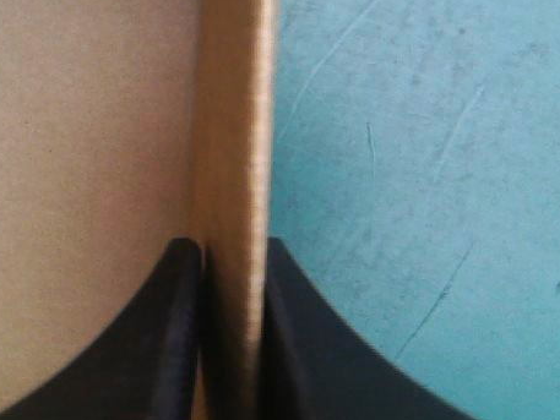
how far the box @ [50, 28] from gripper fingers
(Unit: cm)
10.4
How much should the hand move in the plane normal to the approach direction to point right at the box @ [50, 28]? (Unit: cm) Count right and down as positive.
-5.3, -3.4
